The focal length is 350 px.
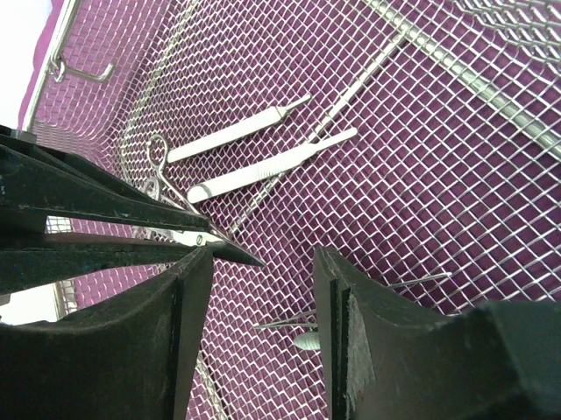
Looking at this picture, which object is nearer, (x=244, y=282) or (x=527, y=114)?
(x=527, y=114)

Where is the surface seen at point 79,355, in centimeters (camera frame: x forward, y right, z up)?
(4.8, -2.9, -2.0)

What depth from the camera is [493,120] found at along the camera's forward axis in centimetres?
11.8

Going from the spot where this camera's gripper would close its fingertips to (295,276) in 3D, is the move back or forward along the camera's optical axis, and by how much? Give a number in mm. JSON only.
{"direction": "forward", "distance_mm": 20}

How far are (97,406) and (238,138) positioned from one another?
160 mm

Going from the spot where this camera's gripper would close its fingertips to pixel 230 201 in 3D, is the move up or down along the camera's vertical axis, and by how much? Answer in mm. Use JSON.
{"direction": "up", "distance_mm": 24}

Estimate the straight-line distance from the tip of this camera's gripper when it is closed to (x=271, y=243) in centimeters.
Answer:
3.2

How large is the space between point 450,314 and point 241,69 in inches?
6.55

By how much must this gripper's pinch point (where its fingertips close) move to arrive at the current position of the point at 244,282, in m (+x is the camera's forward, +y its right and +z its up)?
(0.043, -0.012, -0.022)

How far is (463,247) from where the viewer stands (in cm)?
12.2

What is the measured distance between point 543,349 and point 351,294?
0.192 feet

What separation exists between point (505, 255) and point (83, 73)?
0.28 m

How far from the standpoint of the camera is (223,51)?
211 mm

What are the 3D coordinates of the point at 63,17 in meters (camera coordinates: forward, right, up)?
(0.221, -0.141, 0.127)

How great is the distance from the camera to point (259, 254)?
0.613 feet

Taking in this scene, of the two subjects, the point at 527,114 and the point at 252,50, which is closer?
the point at 527,114

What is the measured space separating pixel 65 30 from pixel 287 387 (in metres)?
0.26

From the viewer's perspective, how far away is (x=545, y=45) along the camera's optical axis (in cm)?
10.8

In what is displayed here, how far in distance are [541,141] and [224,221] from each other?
0.15 meters

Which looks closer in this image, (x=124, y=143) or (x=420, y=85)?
(x=420, y=85)

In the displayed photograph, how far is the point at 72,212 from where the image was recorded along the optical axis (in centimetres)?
11.8

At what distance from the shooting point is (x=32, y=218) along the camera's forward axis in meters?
0.15

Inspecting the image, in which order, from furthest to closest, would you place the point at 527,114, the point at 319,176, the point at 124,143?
the point at 124,143
the point at 319,176
the point at 527,114

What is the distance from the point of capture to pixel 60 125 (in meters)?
0.27

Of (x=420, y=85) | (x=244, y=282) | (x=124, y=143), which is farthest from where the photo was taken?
(x=124, y=143)

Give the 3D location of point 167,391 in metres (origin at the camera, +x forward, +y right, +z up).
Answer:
(0.084, -0.028, -0.044)

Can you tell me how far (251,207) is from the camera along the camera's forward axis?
0.19 meters
